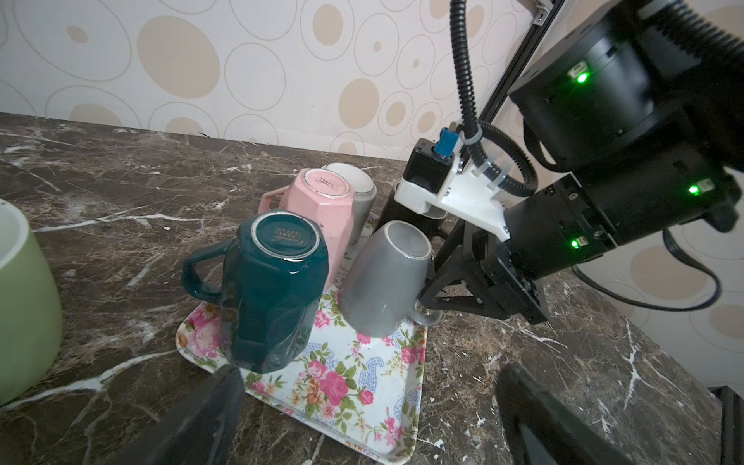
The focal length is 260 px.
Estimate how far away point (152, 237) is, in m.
0.278
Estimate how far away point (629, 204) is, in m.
0.156
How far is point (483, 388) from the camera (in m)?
0.292
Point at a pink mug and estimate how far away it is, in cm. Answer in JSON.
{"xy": [319, 196], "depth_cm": 23.5}
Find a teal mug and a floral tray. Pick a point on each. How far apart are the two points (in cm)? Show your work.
Teal mug: pixel (275, 267), depth ≈ 16.5 cm
Floral tray: pixel (347, 388), depth ≈ 23.6 cm
Offset across the image ≈ 11.9 cm
Depth offset = 23.6 − 16.5 = 7.1 cm
Distance = √(offset across the image² + depth offset²) = √(11.9² + 7.1²) = 13.9 cm
